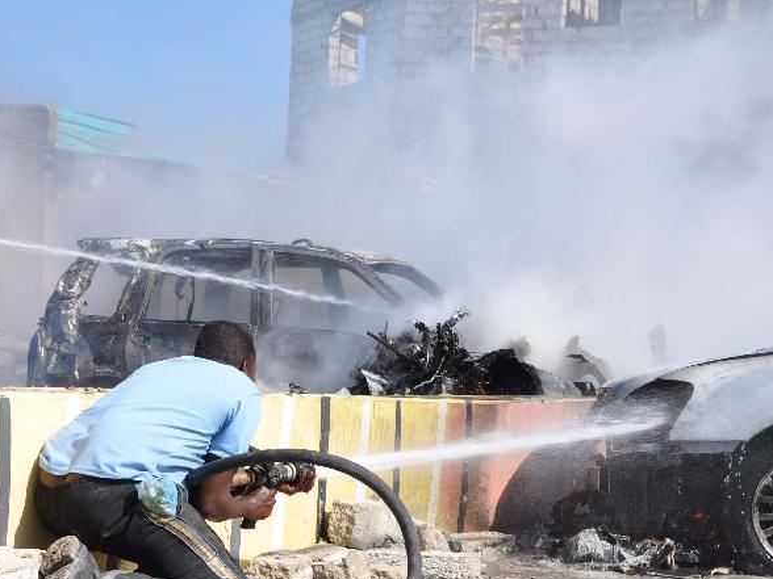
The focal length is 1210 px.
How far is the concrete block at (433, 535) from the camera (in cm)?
621.5
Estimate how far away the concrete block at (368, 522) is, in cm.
619.9
